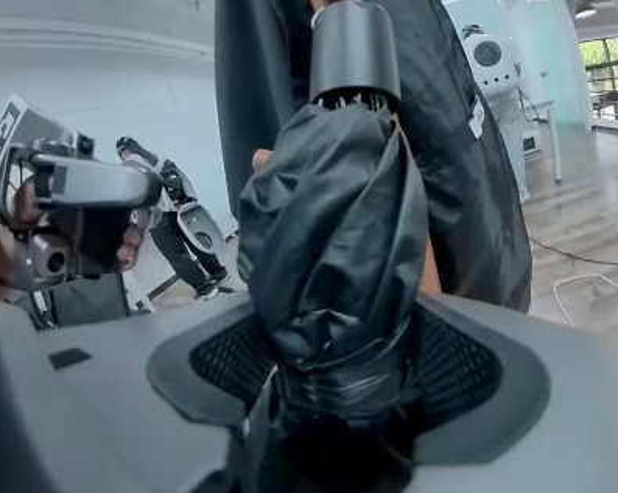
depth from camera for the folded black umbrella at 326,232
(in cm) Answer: 8.4 centimetres
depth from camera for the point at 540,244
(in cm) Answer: 109.5 centimetres
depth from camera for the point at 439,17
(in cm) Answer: 11.5 centimetres
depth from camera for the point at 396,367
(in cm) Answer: 10.4 centimetres
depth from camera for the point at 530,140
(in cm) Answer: 206.8 centimetres
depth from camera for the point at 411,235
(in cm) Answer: 8.9 centimetres
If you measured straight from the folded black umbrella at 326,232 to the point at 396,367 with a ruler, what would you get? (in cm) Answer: 7.3 centimetres
